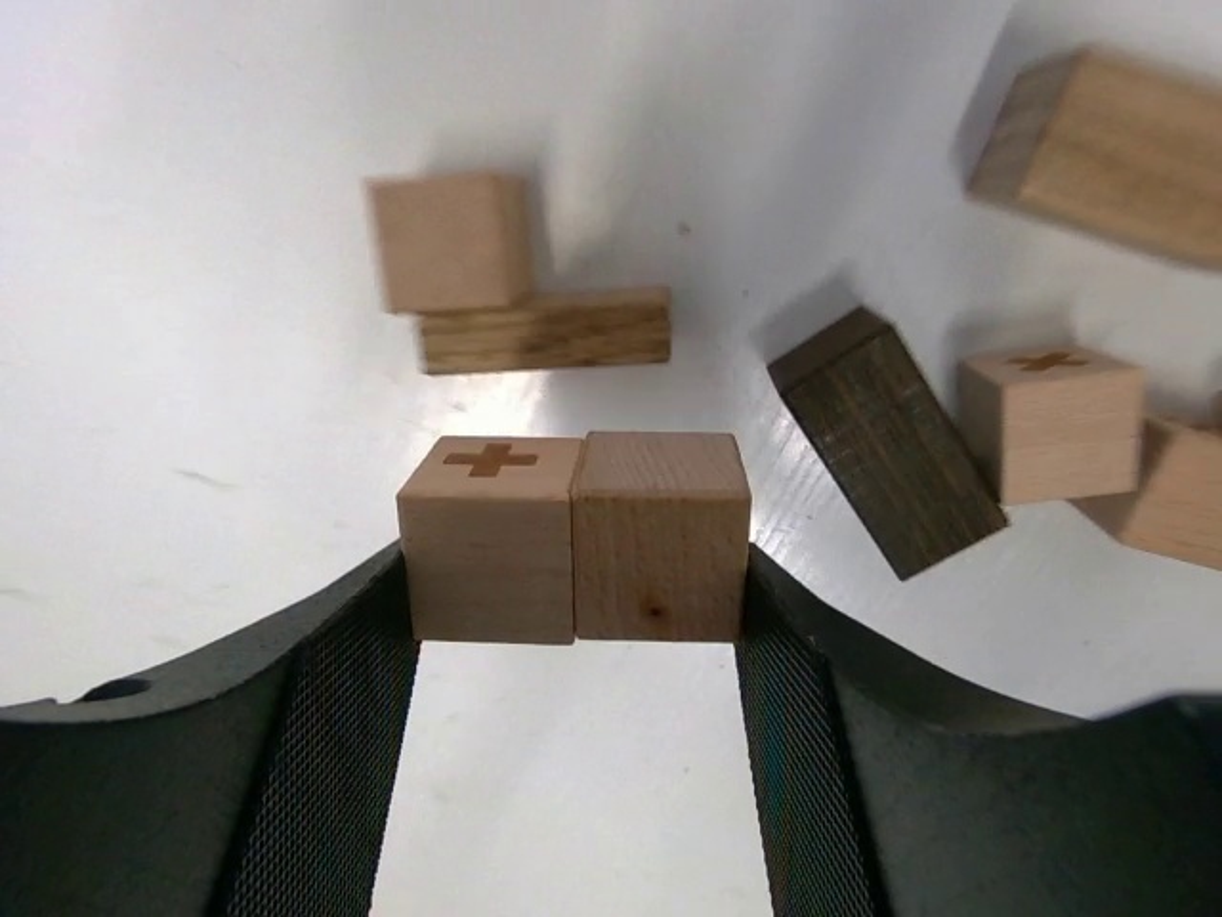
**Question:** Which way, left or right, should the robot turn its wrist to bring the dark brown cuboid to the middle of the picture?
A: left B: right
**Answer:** B

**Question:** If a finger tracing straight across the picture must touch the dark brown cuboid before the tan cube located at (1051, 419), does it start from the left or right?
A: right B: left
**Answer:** B

